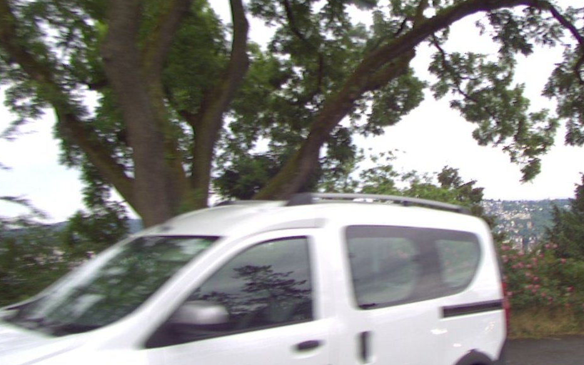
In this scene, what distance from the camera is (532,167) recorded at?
15.7m

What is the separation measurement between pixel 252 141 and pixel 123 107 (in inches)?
428

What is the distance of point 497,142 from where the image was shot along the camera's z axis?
16.5 meters

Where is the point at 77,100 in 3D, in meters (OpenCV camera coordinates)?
(-3.18, -1.15, 9.72)

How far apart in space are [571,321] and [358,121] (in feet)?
27.9

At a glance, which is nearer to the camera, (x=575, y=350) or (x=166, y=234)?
(x=166, y=234)

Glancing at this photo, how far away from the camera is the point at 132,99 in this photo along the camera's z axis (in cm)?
770

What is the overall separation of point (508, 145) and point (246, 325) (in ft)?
45.9

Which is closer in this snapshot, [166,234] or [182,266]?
[182,266]

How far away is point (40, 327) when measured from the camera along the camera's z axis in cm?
319

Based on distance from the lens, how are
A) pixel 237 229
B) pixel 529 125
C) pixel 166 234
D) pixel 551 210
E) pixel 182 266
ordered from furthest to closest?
pixel 551 210
pixel 529 125
pixel 166 234
pixel 237 229
pixel 182 266

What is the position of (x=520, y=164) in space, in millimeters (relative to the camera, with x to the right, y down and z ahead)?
(6003, -448, 16021)

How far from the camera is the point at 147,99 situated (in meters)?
7.83

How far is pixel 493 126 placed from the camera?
1665 centimetres

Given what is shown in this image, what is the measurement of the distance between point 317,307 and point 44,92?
765 cm

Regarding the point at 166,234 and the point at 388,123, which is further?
the point at 388,123

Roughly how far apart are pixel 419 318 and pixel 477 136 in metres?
13.7

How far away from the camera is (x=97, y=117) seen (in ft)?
32.5

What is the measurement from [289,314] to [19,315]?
1.63 metres

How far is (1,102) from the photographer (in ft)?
48.4

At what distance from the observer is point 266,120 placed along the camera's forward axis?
17105 millimetres

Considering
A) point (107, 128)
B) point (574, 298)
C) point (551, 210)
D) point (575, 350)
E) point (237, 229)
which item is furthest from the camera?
point (551, 210)

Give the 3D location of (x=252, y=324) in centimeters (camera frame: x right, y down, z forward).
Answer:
(-25, 87, 391)
